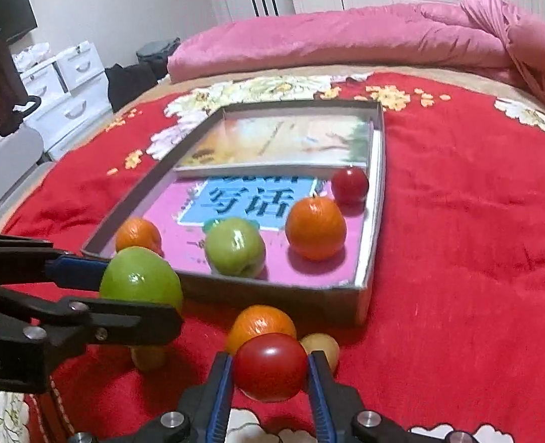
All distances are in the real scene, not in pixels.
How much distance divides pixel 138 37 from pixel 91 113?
1119mm

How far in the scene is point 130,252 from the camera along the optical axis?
142mm

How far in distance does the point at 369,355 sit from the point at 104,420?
0.169 metres

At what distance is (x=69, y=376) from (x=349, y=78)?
1.842 ft

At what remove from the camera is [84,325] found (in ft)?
0.290

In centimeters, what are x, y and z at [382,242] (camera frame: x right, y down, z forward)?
(7.8, 1.3, 20.9)

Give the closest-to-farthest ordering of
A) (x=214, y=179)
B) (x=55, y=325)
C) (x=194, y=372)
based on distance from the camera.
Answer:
(x=55, y=325) < (x=194, y=372) < (x=214, y=179)

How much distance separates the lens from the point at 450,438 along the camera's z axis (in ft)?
0.182

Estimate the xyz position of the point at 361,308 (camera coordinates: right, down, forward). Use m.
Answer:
(0.049, 0.046, 0.157)

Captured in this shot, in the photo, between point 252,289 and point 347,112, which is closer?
point 252,289

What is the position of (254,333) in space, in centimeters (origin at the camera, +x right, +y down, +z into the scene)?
(-0.9, 5.5, 14.6)

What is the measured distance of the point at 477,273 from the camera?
0.567ft

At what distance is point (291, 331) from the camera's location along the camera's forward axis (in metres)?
0.153

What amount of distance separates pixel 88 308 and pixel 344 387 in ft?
0.303

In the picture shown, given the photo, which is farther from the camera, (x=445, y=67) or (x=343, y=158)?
(x=445, y=67)

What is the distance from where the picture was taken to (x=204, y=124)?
39.7 cm

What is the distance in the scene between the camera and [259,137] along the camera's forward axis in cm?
36.3

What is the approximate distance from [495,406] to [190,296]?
200mm

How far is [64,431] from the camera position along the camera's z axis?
0.448ft

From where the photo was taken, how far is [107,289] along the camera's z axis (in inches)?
5.06

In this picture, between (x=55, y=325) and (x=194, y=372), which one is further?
(x=194, y=372)

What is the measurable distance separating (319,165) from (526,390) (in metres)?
0.241

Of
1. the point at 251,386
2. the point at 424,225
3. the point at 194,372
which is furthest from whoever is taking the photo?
the point at 424,225
